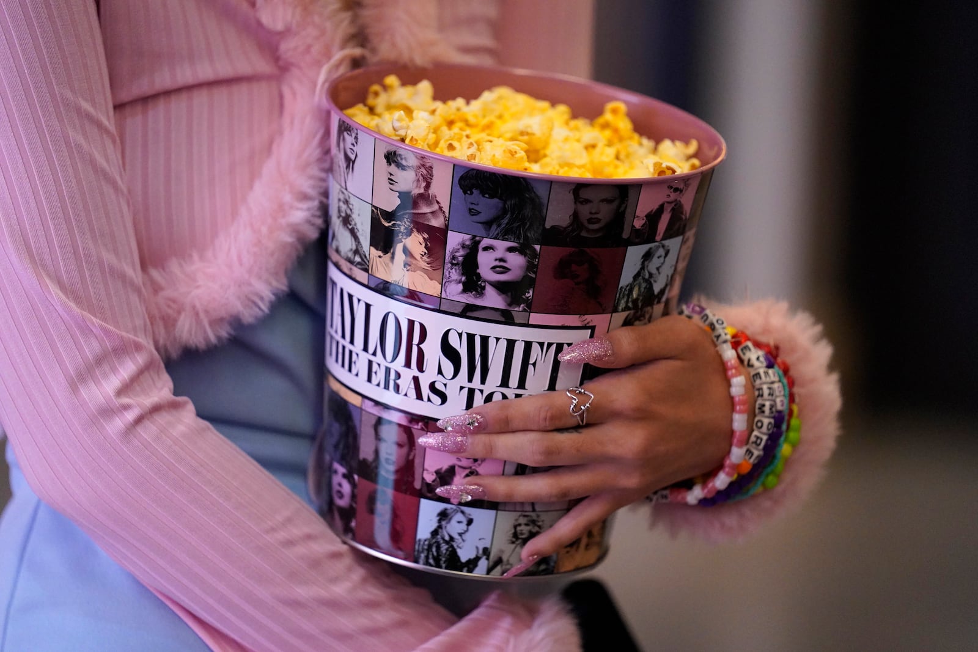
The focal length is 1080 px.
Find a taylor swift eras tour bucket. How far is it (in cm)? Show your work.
Pixel: (477, 296)
Endpoints: (384, 554), (560, 77)
Span in the image = √((560 - 384)² + (554 - 77)²) = 508 px
Actual span ≈ 20.9 cm
Depth = focal length × actual span / span in the image = 1080 × 20.9 / 508 = 44.4 cm
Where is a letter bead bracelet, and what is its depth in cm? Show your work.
Pixel: (761, 434)
Endpoints: (733, 498), (753, 342)
Span in the image = √((753 - 733)² + (498 - 342)²) = 157 px
Actual span ≈ 7.6 cm
Depth = focal length × actual span / span in the image = 1080 × 7.6 / 157 = 52.3 cm
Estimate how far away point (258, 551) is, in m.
0.454
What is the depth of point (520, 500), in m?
0.458
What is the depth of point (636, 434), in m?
0.467
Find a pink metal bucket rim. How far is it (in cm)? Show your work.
Pixel: (537, 87)
Endpoints: (332, 81), (722, 137)
Span in the image = √((722 - 332)² + (137 - 81)²) = 394 px
Actual span ≈ 19.3 cm
Depth = focal length × actual span / span in the image = 1080 × 19.3 / 394 = 52.9 cm
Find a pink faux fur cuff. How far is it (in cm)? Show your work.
Pixel: (809, 412)
Endpoints: (735, 539), (811, 316)
Span in the image = √((811 - 735)² + (539 - 316)²) = 236 px
Actual span ≈ 12.1 cm
Depth = focal length × actual span / span in the image = 1080 × 12.1 / 236 = 55.4 cm
